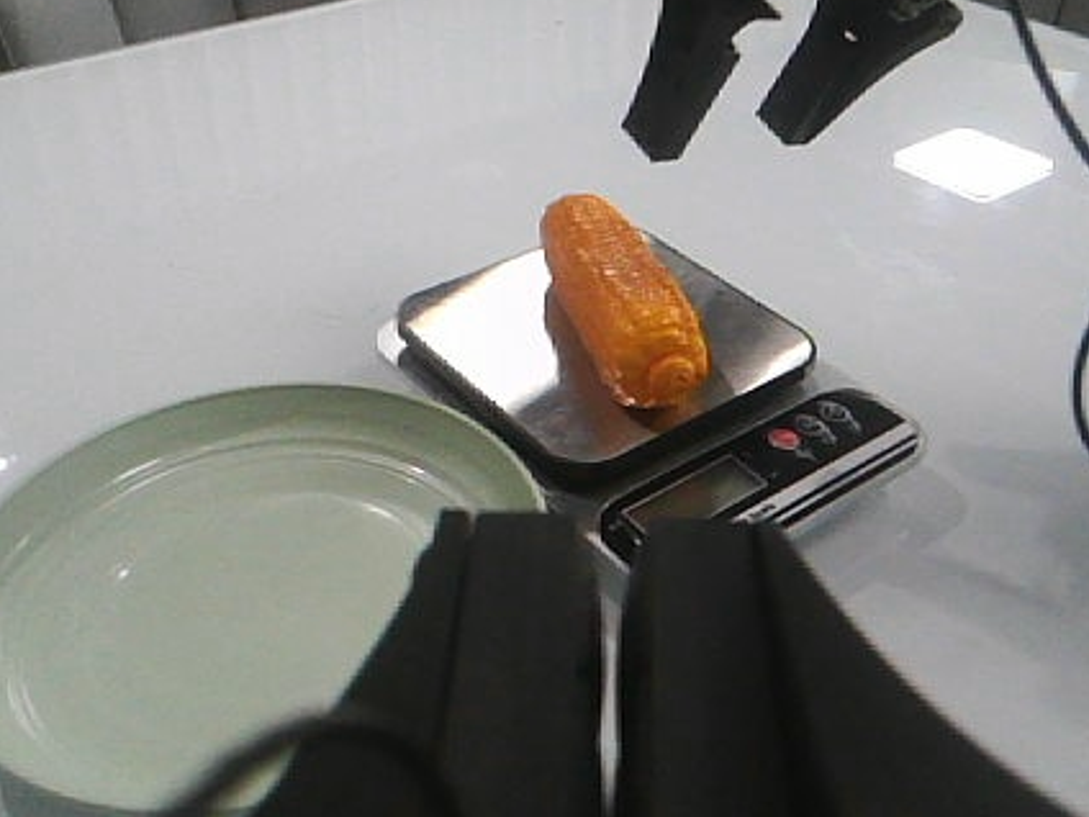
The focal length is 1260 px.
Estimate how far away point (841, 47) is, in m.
0.433
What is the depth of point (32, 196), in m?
0.691
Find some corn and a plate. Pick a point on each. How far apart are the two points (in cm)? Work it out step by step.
Corn: pixel (622, 299), depth ≈ 47.6 cm
Plate: pixel (173, 576), depth ≈ 44.1 cm
Gap in the image plane ≈ 18.4 cm
Depth gap = 47.6 − 44.1 = 3.5 cm
Distance = √(gap in the image plane² + depth gap²) = √(18.4² + 3.5²) = 18.7 cm
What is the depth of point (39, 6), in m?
1.020
